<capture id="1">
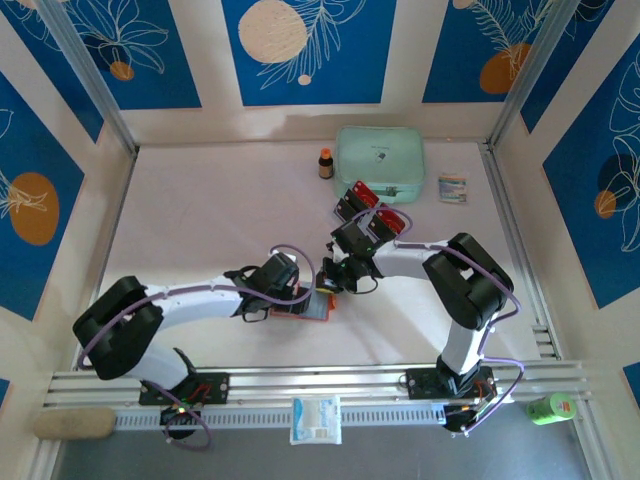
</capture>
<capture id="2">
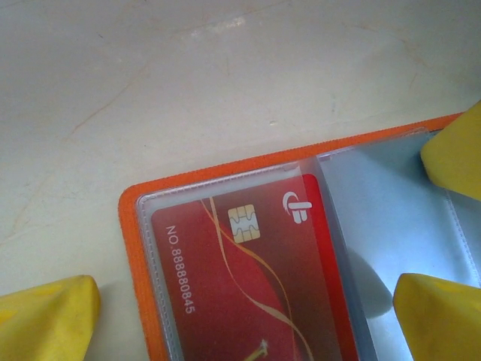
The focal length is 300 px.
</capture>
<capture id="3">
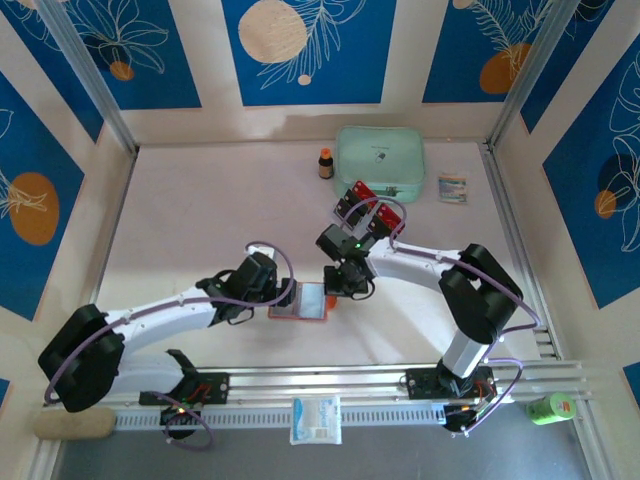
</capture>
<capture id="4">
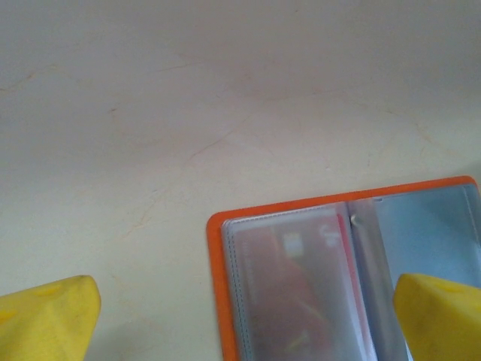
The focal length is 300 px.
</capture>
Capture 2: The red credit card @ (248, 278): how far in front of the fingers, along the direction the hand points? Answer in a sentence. Along where the gripper points, the separation between its tips and the red credit card @ (248, 278) is 0.8cm.
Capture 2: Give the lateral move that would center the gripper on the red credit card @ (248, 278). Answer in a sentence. Seen from the wrist camera, the red credit card @ (248, 278) is offset from the fingertips by 0.1cm to the right.
